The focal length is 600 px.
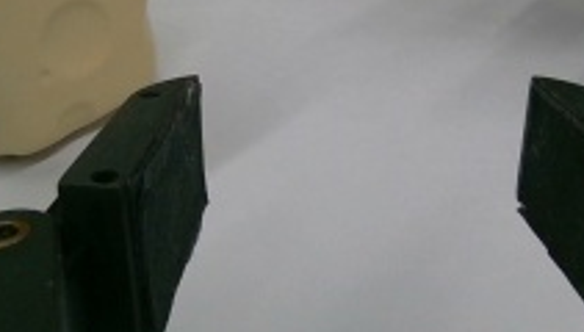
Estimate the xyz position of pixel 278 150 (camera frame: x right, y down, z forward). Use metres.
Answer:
(-0.005, -0.006, 0.239)

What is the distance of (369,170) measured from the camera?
232 mm

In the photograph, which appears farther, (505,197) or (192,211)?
(505,197)

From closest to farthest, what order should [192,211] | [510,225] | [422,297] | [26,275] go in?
[26,275], [192,211], [422,297], [510,225]

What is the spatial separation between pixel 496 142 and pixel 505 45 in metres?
0.075

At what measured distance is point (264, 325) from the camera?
0.609ft

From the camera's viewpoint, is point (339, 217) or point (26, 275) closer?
point (26, 275)

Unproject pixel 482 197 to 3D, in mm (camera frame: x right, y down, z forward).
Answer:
(72, 12, 223)

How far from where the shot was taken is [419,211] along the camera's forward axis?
0.218m

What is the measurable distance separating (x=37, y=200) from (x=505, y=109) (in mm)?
192

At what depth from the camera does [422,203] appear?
0.221 m

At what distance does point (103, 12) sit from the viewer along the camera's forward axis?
0.216 meters

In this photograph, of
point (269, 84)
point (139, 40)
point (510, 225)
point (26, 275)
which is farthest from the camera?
point (269, 84)

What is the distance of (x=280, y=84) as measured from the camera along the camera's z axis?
0.880ft

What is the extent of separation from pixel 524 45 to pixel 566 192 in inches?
8.95

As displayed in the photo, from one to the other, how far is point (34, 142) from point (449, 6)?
218mm

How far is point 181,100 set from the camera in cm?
9.7

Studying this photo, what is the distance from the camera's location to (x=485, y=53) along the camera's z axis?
0.290 metres

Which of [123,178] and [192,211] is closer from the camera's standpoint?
[123,178]

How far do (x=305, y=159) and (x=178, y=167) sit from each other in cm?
14.6

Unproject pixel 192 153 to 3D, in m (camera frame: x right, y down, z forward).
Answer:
(-0.016, -0.002, 0.100)

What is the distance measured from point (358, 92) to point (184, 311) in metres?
0.125

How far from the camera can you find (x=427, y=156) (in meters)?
0.238
